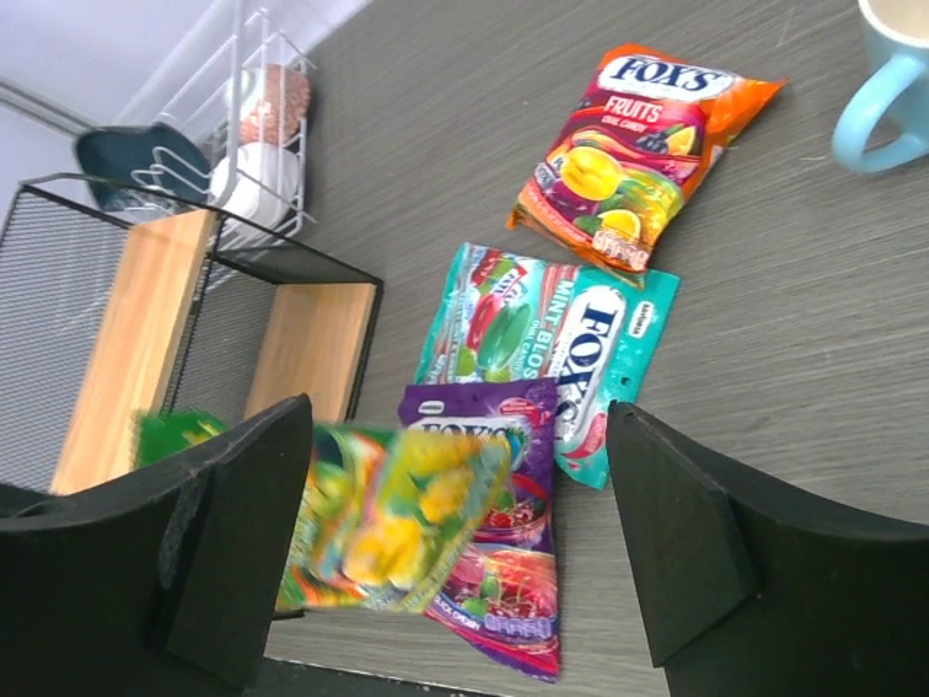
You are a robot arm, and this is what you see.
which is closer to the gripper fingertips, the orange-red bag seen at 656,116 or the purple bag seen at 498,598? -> purple bag
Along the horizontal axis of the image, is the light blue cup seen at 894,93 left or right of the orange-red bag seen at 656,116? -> right
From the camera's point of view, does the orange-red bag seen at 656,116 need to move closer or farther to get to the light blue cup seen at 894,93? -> closer
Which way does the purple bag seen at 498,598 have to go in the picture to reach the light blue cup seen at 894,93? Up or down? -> up
